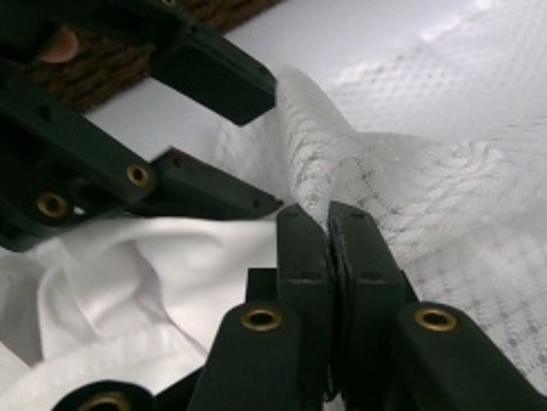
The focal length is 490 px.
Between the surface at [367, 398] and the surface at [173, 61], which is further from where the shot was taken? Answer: The surface at [173, 61].
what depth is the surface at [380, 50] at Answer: ~27.5 centimetres.
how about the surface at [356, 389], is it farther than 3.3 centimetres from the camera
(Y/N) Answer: Y.
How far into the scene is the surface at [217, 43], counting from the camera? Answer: ~15.7 centimetres.
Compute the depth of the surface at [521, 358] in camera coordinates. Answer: ~15.1 centimetres.
